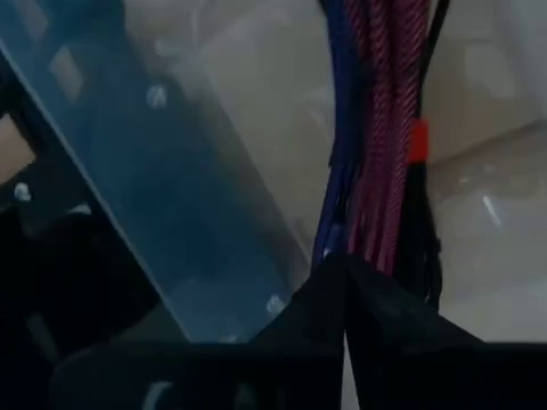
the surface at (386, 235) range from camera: 0.13 meters
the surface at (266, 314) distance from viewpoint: 0.18 meters
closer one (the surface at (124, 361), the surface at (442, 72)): The surface at (124, 361)
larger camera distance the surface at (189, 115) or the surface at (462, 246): The surface at (189, 115)
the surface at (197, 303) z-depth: 0.16 meters
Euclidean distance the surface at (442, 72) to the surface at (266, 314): 0.13 meters
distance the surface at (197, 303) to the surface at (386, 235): 0.09 meters
